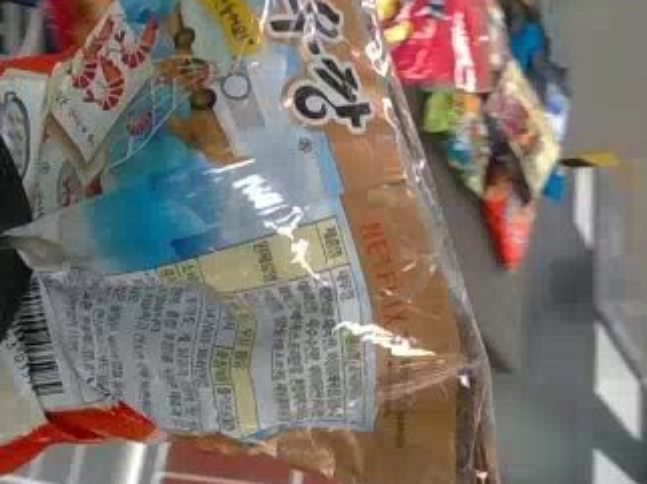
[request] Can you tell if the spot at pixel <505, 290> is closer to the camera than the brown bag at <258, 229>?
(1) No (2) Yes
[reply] 1
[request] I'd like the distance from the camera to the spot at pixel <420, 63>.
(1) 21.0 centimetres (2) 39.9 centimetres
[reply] 2
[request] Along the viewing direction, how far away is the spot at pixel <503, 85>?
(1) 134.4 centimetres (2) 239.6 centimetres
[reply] 1
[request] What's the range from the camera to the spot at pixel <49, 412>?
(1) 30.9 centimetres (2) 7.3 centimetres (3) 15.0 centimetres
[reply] 3
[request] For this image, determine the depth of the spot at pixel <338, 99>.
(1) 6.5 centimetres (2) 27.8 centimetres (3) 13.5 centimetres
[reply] 3
